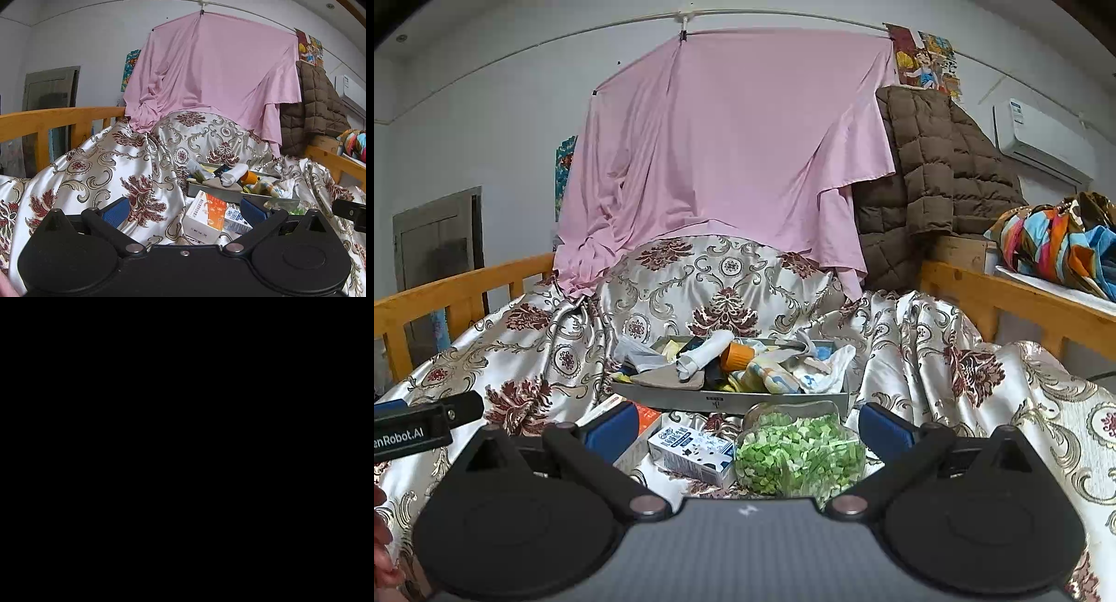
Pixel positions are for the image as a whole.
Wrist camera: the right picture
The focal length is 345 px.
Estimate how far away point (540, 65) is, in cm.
105.3
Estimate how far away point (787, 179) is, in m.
1.199
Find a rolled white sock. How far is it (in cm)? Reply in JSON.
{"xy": [706, 354], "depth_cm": 52.1}
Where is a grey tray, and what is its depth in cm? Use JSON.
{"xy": [736, 399], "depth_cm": 45.9}
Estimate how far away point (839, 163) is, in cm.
93.3
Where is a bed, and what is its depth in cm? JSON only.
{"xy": [953, 370], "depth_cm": 42.4}
